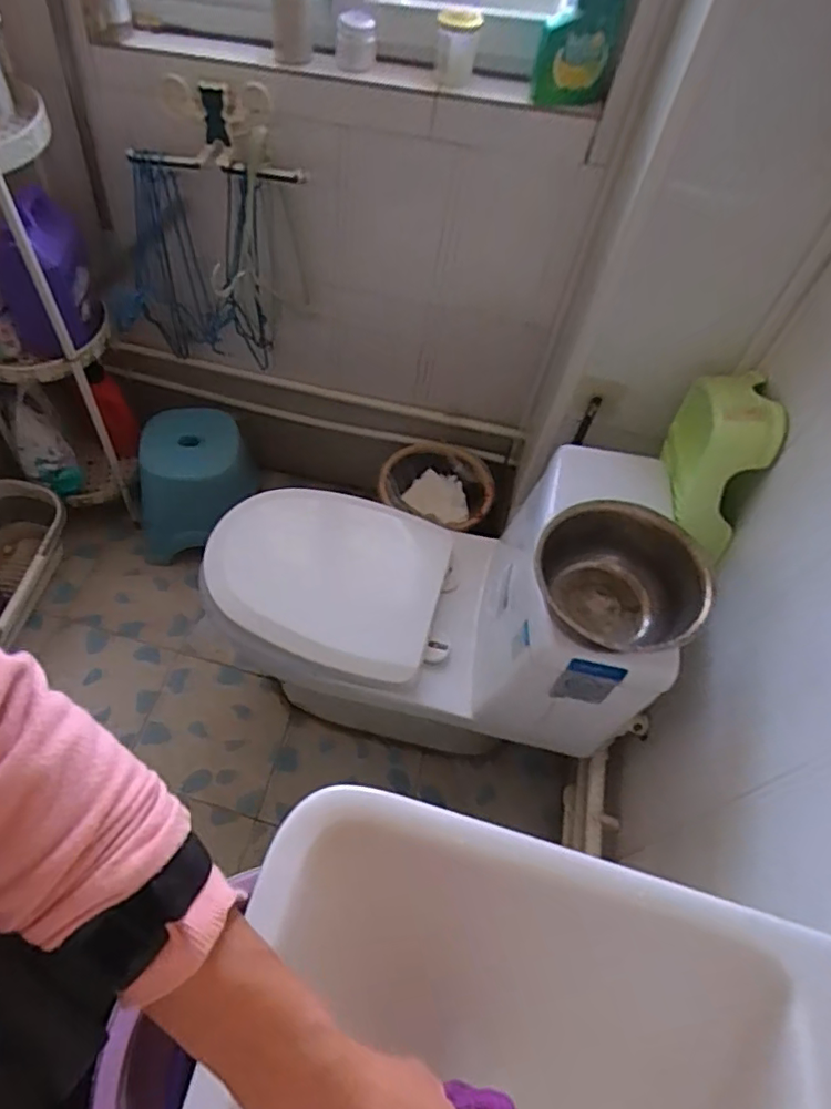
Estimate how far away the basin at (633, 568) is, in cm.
80.4
